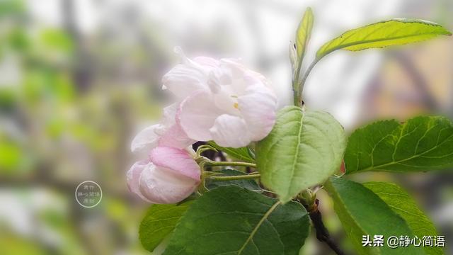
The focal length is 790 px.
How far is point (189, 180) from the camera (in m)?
0.303
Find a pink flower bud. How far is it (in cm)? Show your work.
Location: (165, 176)
Opposite edges: (127, 183), (199, 169)
Apparent size = sqrt((199 - 127)^2 + (183 - 169)^2) = 73 px
Real size: about 2.8 cm
Distance from the camera = focal length * real size / apparent size = 790 * 2.8 / 73 = 30.3 cm
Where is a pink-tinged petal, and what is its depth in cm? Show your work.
Location: (165, 185)
Opposite edges: (139, 181), (195, 189)
Apparent size = sqrt((195 - 139)^2 + (189 - 181)^2) = 57 px
Real size: about 2.1 cm
Distance from the camera = focal length * real size / apparent size = 790 * 2.1 / 57 = 29.1 cm
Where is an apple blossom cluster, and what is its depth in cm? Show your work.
Location: (199, 118)
Opposite edges: (134, 192), (250, 70)
Apparent size = sqrt((250 - 134)^2 + (192 - 70)^2) = 168 px
Real size: about 6.3 cm
Distance from the camera = focal length * real size / apparent size = 790 * 6.3 / 168 = 29.6 cm
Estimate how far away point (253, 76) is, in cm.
30.1
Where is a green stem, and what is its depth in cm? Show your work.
Location: (229, 163)
Opposite edges: (204, 163), (255, 164)
Apparent size = sqrt((255 - 204)^2 + (164 - 163)^2) = 51 px
Real size: about 2.0 cm
Distance from the camera = focal length * real size / apparent size = 790 * 2.0 / 51 = 31.0 cm
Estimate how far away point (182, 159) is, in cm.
30.3
